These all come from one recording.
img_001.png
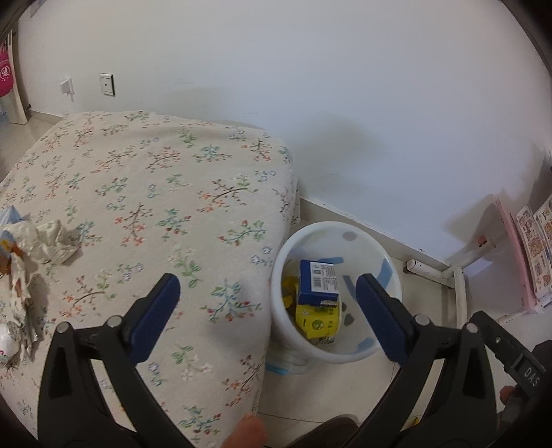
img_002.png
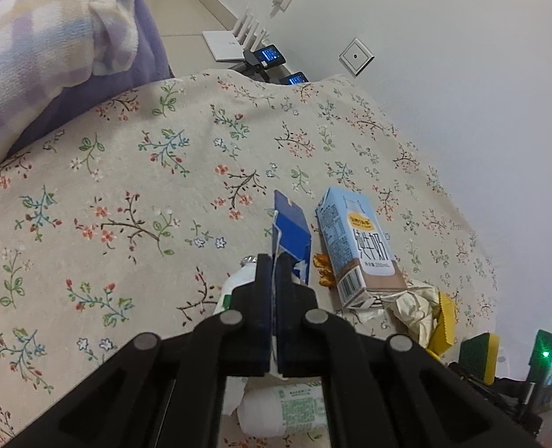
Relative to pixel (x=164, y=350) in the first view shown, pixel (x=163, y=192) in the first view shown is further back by 4 inches.
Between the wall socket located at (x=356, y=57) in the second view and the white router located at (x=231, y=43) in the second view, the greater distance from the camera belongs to the white router.
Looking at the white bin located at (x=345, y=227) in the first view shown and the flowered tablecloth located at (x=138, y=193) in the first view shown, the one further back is the white bin.
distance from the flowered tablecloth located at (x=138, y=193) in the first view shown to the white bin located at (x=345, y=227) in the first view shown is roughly 11 inches
